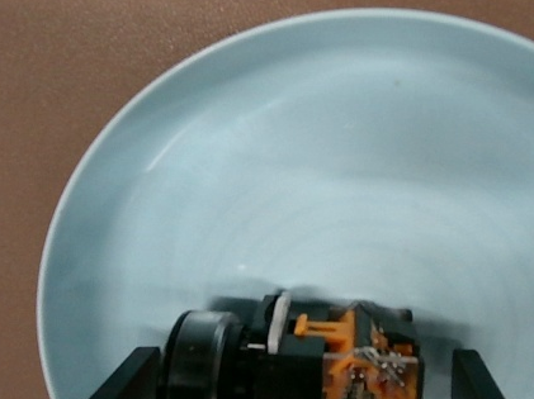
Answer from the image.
<question>Would the left arm have the shorter reach to the light blue plate at [372, 161], if arms stood at the photo's left and right edges?
[A] no [B] yes</question>
<answer>A</answer>
<question>Is it false that the light blue plate at [372, 161] sits right of the photo's centre?
[A] no [B] yes</question>
<answer>A</answer>
